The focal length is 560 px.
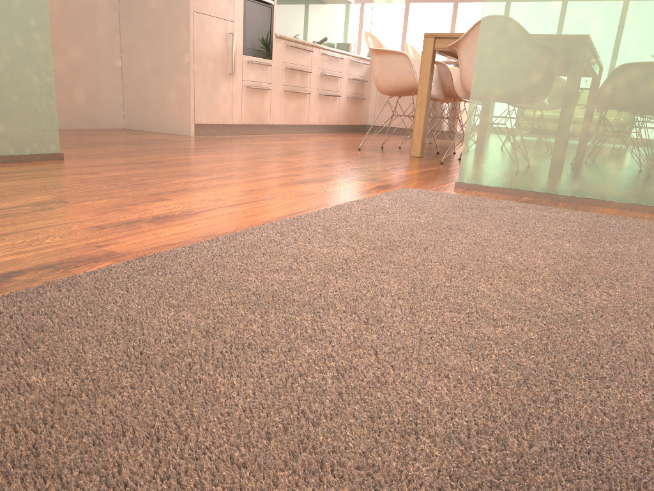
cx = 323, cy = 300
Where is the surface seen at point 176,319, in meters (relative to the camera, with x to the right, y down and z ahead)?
(-0.20, 0.03, 0.78)

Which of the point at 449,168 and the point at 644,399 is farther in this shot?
the point at 449,168

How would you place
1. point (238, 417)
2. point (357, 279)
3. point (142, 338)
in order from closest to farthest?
point (238, 417) < point (142, 338) < point (357, 279)

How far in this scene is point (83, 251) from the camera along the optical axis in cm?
114

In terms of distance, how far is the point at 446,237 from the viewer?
55.5 inches

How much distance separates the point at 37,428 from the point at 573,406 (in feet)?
1.79

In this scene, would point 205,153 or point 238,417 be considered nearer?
point 238,417

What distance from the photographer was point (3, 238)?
1197mm

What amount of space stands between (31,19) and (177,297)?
204 cm

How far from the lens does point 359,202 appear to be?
182 centimetres

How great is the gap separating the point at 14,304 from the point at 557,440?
28.1 inches

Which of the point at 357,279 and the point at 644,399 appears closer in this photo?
the point at 644,399

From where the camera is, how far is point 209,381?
2.01 feet

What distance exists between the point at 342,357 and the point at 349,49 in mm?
7631

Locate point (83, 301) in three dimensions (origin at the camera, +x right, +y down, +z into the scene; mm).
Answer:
(-349, 2, 824)

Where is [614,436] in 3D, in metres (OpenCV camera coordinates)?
(0.29, 0.14, 0.56)

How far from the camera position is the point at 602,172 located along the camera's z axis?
224 cm

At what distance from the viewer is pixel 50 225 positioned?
1334 mm

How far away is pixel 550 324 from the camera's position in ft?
2.84

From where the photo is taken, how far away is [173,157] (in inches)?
115

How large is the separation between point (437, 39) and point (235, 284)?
3442 millimetres

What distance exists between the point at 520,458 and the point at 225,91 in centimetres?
474

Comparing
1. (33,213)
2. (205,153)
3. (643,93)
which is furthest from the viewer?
(205,153)
